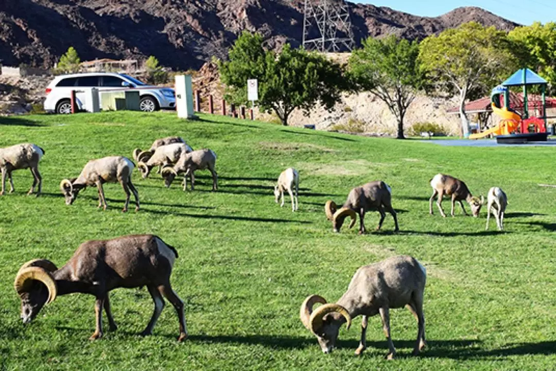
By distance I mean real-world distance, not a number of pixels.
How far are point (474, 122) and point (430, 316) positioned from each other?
69059 millimetres

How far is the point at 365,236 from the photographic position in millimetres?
15430

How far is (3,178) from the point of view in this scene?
1792 centimetres

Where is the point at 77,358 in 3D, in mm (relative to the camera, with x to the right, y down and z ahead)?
(-2532, 2190, 8062)

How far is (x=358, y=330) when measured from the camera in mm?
9297

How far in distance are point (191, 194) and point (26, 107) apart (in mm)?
66866

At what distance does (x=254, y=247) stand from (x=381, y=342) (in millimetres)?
5541

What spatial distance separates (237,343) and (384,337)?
2.09m

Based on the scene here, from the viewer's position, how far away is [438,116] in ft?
262

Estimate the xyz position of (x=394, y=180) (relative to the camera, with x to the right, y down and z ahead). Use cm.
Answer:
(440, -17, 2405)

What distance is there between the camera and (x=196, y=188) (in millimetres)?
21094

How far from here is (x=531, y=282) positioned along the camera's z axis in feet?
38.9

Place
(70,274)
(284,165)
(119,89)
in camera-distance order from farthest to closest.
(119,89)
(284,165)
(70,274)

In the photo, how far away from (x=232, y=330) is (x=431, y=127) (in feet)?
222

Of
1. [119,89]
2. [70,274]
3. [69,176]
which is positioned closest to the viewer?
[70,274]

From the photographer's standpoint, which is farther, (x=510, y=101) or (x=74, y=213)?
(x=510, y=101)

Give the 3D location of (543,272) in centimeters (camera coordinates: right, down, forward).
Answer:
(522, 172, 1250)

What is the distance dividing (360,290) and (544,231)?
394 inches

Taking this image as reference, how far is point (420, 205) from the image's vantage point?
1980 centimetres

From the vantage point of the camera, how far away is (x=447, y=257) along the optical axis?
13586 millimetres

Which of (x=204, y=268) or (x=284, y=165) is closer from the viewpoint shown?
(x=204, y=268)

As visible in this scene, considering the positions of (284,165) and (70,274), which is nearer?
(70,274)

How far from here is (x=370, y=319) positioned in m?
9.84
